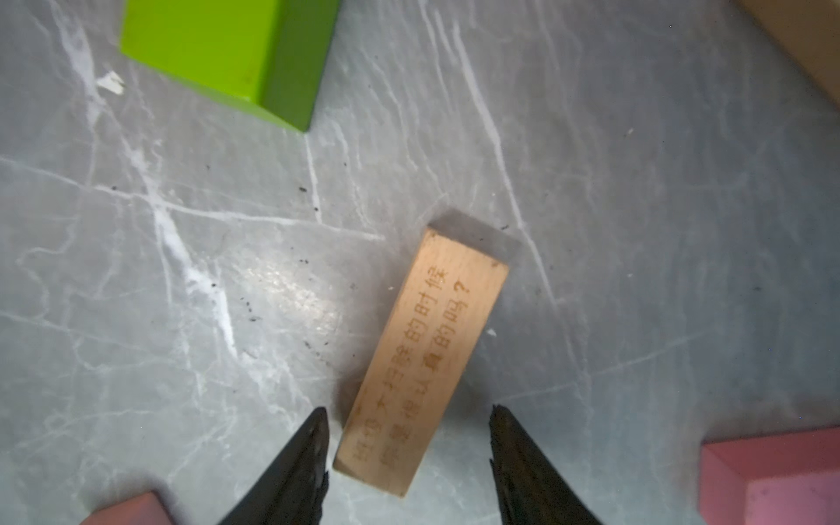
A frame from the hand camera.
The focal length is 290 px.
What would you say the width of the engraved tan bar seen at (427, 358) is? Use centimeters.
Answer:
about 2.6cm
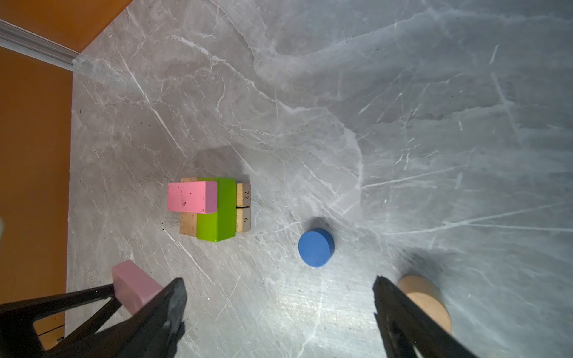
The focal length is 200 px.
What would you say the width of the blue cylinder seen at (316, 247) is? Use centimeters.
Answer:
about 3.3cm
